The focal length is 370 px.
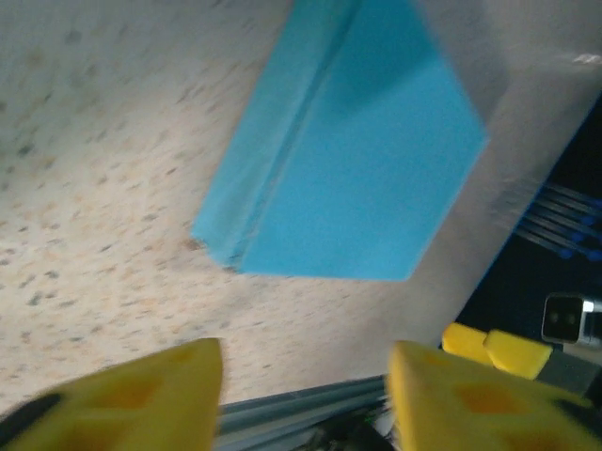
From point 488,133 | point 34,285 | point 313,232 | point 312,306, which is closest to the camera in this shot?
point 34,285

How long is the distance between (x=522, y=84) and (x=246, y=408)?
39.2cm

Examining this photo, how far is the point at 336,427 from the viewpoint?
0.450 m

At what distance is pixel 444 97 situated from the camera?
7.84 inches

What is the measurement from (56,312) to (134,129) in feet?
0.242

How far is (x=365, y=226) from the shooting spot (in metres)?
0.207

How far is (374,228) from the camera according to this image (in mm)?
216

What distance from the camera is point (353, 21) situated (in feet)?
0.429

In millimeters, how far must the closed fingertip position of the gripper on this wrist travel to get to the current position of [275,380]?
212

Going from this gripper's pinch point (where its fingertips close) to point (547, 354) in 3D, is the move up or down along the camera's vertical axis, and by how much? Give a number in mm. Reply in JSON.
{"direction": "down", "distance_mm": 55}

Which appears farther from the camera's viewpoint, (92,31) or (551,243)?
(551,243)

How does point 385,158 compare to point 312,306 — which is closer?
point 385,158

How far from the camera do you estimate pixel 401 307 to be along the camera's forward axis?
42.4 centimetres

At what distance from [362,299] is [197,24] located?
26.4 centimetres

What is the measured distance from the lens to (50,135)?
0.107 m

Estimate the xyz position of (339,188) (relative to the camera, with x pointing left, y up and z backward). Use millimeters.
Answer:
(-18, 17, -172)

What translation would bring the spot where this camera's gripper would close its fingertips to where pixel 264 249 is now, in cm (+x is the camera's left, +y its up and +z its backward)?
(1.6, 2.4, -6.1)

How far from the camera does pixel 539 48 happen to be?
0.350 m

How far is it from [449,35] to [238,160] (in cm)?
17.3

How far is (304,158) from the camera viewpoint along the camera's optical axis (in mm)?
146

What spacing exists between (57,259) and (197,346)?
0.247ft

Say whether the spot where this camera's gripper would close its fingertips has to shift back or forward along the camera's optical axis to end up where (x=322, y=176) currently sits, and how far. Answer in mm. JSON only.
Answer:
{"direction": "forward", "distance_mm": 66}

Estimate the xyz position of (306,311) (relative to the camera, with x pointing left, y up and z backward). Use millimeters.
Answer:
(-4, -63, -267)

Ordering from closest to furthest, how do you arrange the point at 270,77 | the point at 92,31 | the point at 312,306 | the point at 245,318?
the point at 92,31 → the point at 270,77 → the point at 245,318 → the point at 312,306

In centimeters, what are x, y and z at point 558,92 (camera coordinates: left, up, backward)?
(-33.1, 17.1, -46.6)

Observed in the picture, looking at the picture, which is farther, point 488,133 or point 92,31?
point 488,133

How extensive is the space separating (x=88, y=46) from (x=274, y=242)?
93 millimetres
